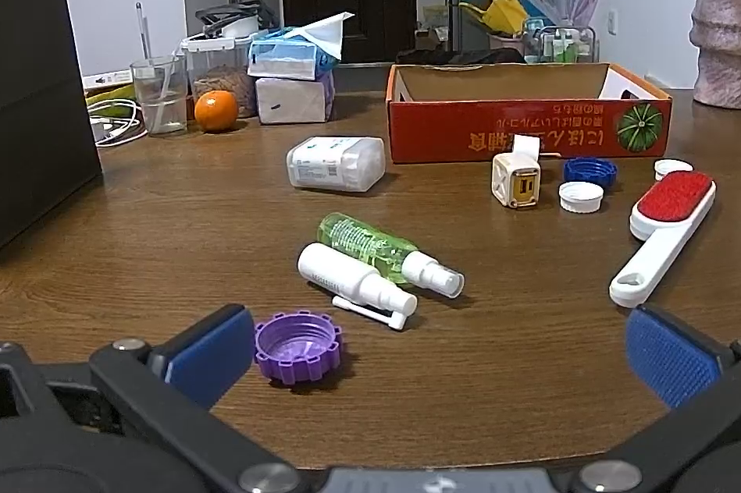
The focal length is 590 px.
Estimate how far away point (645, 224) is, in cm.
45.5
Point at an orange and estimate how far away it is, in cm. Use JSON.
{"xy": [215, 110], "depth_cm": 77.2}
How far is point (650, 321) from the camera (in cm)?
12.6
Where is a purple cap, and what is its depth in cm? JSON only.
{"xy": [299, 348], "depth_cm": 33.0}
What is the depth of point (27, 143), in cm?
49.7
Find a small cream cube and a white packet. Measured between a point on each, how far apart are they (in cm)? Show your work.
Small cream cube: pixel (518, 182), depth ≈ 53.1 cm
White packet: pixel (336, 163), depth ≈ 55.9 cm
Difference across the image ≈ 17.2 cm
Depth difference = 55.9 - 53.1 = 2.8 cm
Straight-line distance = √(difference across the image² + depth difference²) = √(17.2² + 2.8²) = 17.4 cm
